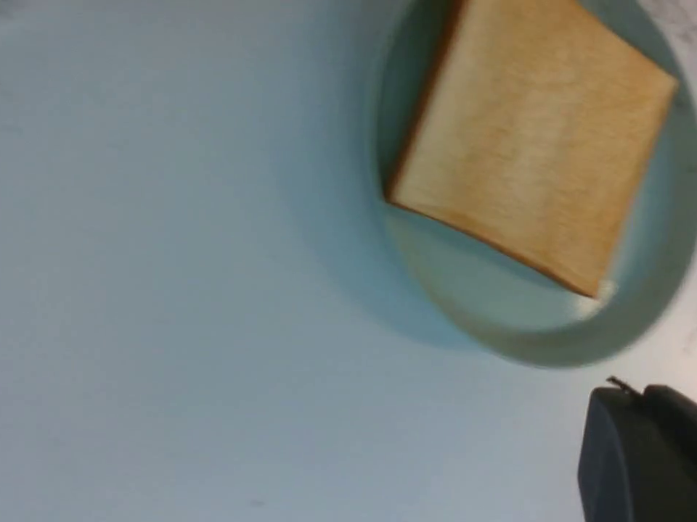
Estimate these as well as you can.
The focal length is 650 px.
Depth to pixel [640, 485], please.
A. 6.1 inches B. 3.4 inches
B.
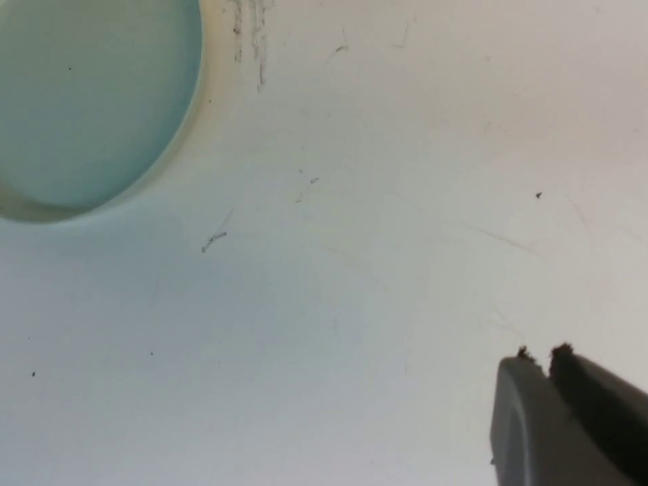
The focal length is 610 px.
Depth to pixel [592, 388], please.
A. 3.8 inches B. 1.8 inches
A.
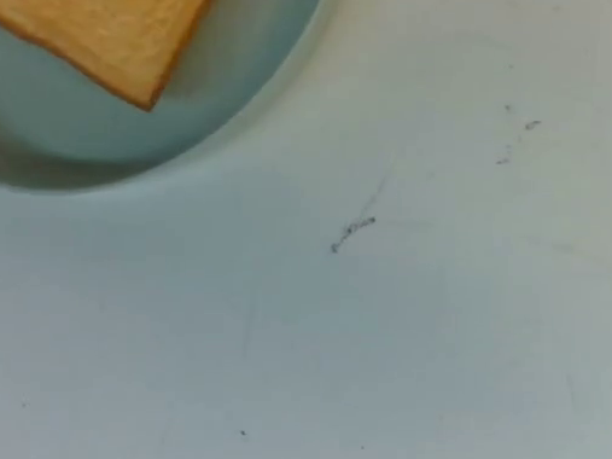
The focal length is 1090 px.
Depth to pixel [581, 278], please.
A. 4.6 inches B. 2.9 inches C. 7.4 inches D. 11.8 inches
D.
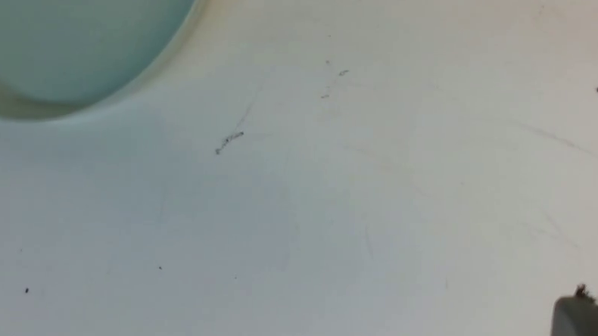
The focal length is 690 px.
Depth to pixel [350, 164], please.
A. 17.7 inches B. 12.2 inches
B.
